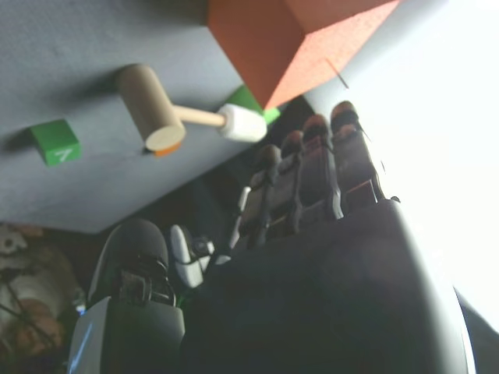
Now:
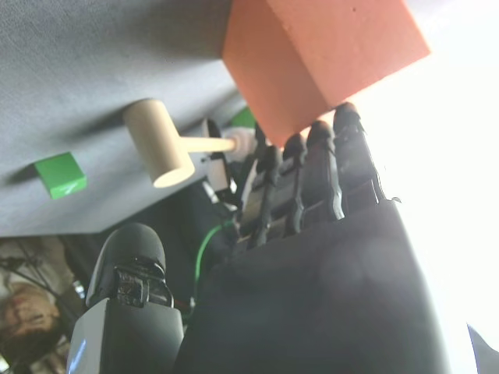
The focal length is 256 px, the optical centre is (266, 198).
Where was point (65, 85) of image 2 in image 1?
[59, 34]
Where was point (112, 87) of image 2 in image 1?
[104, 44]
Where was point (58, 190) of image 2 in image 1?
[53, 154]
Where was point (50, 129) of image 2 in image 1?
[45, 87]
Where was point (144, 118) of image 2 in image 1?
[136, 81]
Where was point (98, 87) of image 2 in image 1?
[91, 42]
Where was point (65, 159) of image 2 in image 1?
[60, 125]
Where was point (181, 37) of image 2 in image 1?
out of view
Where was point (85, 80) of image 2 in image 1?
[78, 32]
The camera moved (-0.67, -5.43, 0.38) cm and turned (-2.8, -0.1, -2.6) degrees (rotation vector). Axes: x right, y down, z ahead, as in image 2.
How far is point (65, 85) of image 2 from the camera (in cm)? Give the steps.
In image 1: (59, 34)
Lens distortion: small
Without the rotation = (59, 34) rotated by (2.8, 0.1, 2.6) degrees = (61, 6)
Parallax in y = 6 - 85 = -79 px
Pixels from centre = 6 - 198 = -192 px
Depth = (focal length * move down - pixels from centre * move ahead) / parallax = (256 * (-5.43) - (-192) * 0.38) / (-79) = (-1390.08 - (-72.96)) / (-79) = -1317.12 / (-79) = 16.7 cm
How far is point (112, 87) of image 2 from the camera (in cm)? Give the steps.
In image 1: (104, 44)
Lens distortion: small
Without the rotation = (104, 44) rotated by (2.8, 0.1, 2.6) degrees = (107, 19)
Parallax in y = 19 - 87 = -68 px
Pixels from centre = 19 - 198 = -179 px
Depth = (focal length * move down - pixels from centre * move ahead) / parallax = (256 * (-5.43) - (-179) * 0.38) / (-68) = (-1390.08 - (-68.02)) / (-68) = -1322.06 / (-68) = 19.4 cm
